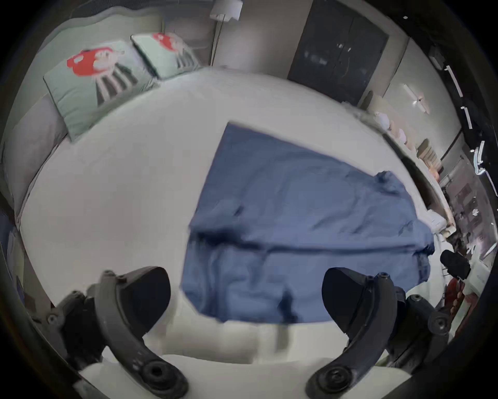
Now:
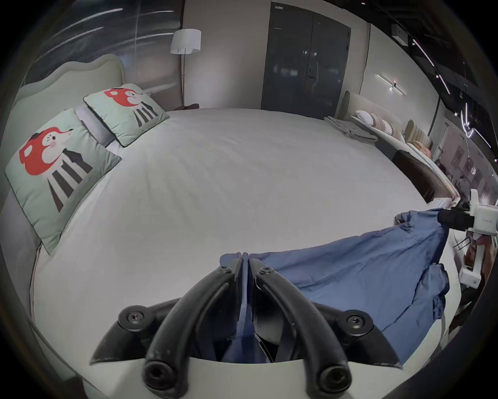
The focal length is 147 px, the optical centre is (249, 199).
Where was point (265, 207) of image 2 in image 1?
[279, 122]
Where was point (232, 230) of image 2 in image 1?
[254, 123]
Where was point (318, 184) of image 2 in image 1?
[322, 127]
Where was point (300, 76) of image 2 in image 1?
[329, 66]
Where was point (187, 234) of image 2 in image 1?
[220, 119]
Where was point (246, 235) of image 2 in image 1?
[263, 128]
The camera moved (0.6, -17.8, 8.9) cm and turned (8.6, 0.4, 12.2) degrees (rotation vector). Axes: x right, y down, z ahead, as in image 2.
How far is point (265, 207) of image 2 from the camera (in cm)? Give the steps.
Same point in image 1: (279, 122)
Lens distortion: too large to triangulate
Estimated depth ≈ 28.9 cm
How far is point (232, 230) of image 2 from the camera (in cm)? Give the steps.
Same point in image 1: (254, 123)
Lens distortion: too large to triangulate
Estimated depth ≈ 24.9 cm
